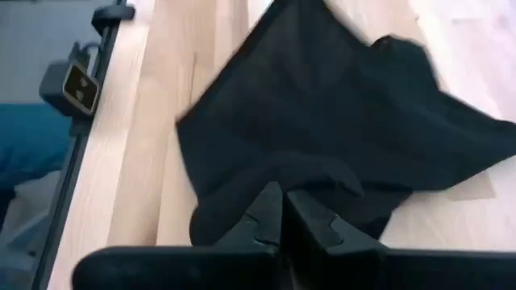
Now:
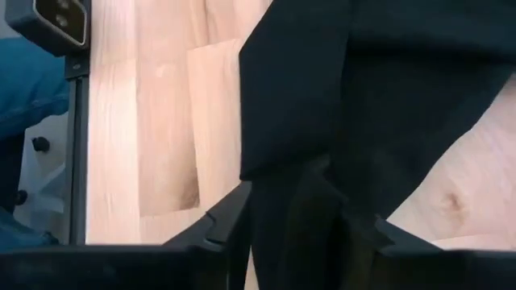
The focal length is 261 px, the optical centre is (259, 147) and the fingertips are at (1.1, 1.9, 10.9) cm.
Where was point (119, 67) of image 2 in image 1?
[114, 133]
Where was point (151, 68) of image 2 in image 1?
[139, 139]
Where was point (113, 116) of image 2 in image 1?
[101, 170]
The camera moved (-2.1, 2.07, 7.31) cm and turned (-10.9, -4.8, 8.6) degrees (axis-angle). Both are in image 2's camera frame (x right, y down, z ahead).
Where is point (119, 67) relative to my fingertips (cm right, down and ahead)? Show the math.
Same point in image 1: (114, 133)
Lens distortion: small
Corrected for the turn = (114, 133) rotated by (10.9, 4.8, -8.6) degrees = (135, 104)
Parallax in y = 104 - 67 = 37 px
Pixels from centre = 104 - 147 = -43 px
Depth = (focal length × move down - pixels from centre × move ahead) / parallax = (261 × 2.07 - (-43) × 7.31) / 37 = (540.27 - (-314.33)) / 37 = 854.6 / 37 = 23.1 cm
Right of the camera = (x - centre x) × depth / focal length = (119 - 259) × 23.1 / 261 = -12.4 cm
Down from the camera = (y - centre y) × depth / focal length = (67 - 147) × 23.1 / 261 = -7.1 cm
Offset = (right, down, depth) - fingertips = (-12.4, -7.1, 23.1) - (1.1, 1.9, 10.9) = (-13.5, -9.0, 12.2) cm
Would closing now pinch that exact spot? no
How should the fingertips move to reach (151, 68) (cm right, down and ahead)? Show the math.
Same point in image 1: (139, 139)
Lens distortion: small
Corrected for the turn = (139, 139) rotated by (10.9, 4.8, -8.6) degrees = (159, 106)
Parallax in y = 106 - 68 = 38 px
Pixels from centre = 106 - 147 = -41 px
Depth = (focal length × move down - pixels from centre × move ahead) / parallax = (261 × 2.07 - (-41) × 7.31) / 38 = (540.27 - (-299.71)) / 38 = 839.98 / 38 = 22.1 cm
Right of the camera ≈ -9.3 cm
Down from the camera ≈ -6.7 cm
Offset = (right, down, depth) - fingertips = (-9.3, -6.7, 22.1) - (1.1, 1.9, 10.9) = (-10.4, -8.6, 11.2) cm
Would closing now pinch that exact spot? no
